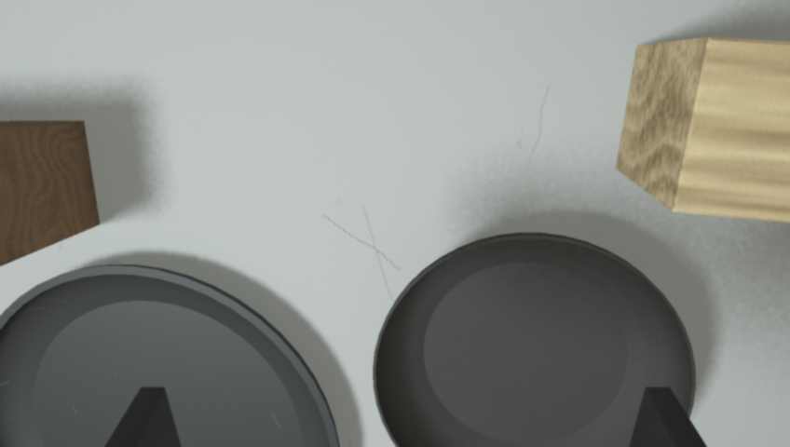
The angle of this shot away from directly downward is 17 deg.
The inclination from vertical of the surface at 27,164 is 0 deg.
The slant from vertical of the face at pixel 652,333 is 49 deg.
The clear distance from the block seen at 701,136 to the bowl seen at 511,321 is 0.025 meters.
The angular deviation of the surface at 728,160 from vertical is 90 deg.
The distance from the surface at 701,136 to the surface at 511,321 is 0.111 meters.
